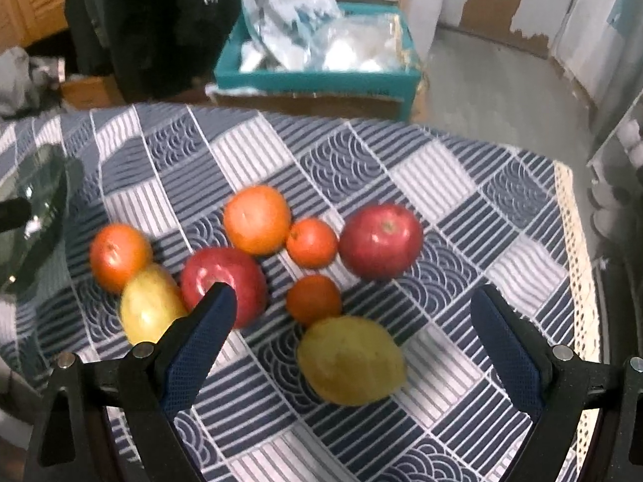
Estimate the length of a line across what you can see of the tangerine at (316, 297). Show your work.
Actual span: about 4.6 cm
Edge pixels: (286, 309), (339, 289)
Span in pixels = sqrt((339 - 286)^2 + (309 - 289)^2) = 57 px
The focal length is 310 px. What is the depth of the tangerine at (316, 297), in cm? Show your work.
Distance = focal length * actual span / span in pixels = 310 * 4.6 / 57 = 25.0 cm
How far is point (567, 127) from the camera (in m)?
1.042
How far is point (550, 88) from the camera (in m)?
1.193
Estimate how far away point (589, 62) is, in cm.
109.7
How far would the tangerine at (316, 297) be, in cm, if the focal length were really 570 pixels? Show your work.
Distance = focal length * actual span / span in pixels = 570 * 4.6 / 57 = 46.0 cm
